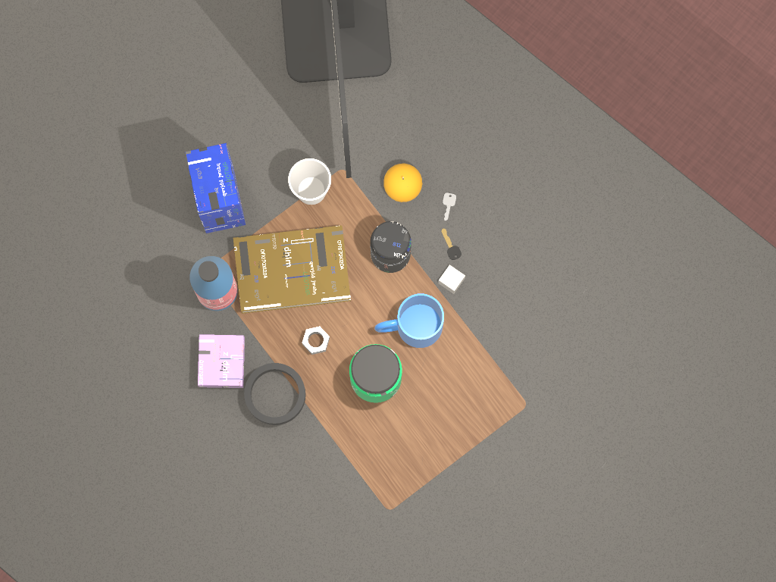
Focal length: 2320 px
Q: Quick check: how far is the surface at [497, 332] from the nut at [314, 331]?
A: 29 cm
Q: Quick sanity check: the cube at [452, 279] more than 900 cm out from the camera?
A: no
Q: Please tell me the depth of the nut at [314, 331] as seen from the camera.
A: 366 cm
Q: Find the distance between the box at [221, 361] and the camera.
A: 365 cm
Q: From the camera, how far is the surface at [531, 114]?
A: 374 cm
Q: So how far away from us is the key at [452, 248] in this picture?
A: 370 cm
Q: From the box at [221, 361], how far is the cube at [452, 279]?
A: 39 cm
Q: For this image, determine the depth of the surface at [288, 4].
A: 376 cm
